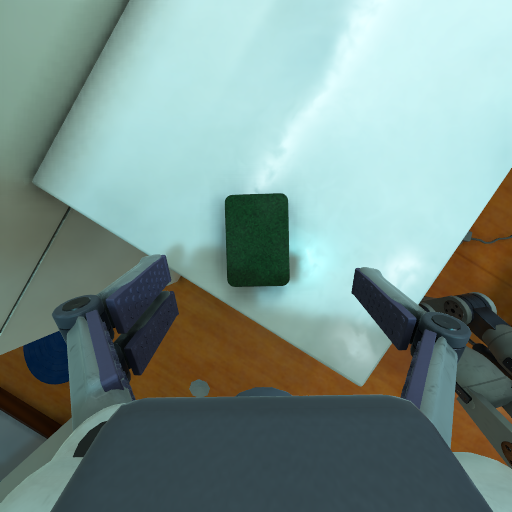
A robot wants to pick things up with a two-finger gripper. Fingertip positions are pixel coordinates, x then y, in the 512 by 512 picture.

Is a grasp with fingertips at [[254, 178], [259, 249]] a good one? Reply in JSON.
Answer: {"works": false, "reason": "finger_hits_object"}

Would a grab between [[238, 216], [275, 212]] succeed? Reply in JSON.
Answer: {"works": false, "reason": "too_narrow"}

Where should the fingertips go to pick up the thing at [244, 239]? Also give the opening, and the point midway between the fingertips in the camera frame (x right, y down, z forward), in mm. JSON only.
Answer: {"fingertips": [[220, 241], [296, 240]], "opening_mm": 86, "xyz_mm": [3, -17, 234]}

